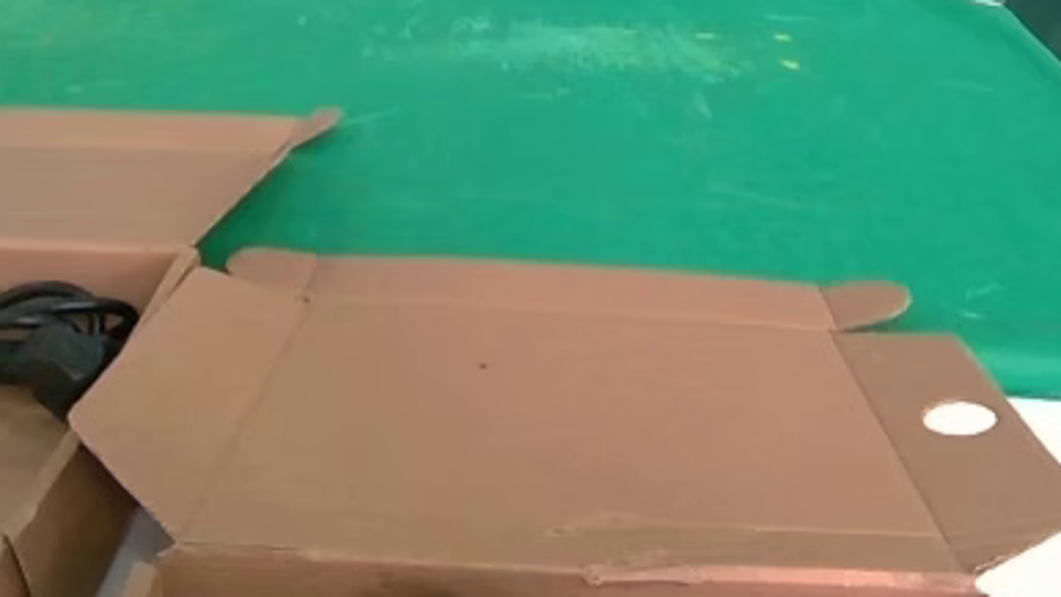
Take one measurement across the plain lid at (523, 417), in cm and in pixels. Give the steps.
Real size ≈ 31.9 cm
Opposite edges: (90, 395), (1040, 445)
Apparent size = √((1040 - 90)² + (445 - 395)²) = 951 px
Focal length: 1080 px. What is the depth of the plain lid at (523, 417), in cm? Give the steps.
Distance from the camera = focal length · real size / apparent size = 1080 · 31.9 / 951 = 36.2 cm
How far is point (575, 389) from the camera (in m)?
0.403
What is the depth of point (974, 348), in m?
0.470
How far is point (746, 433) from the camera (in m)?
0.382
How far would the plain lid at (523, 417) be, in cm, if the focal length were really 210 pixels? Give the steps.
Distance from the camera = focal length · real size / apparent size = 210 · 31.9 / 951 = 7.0 cm
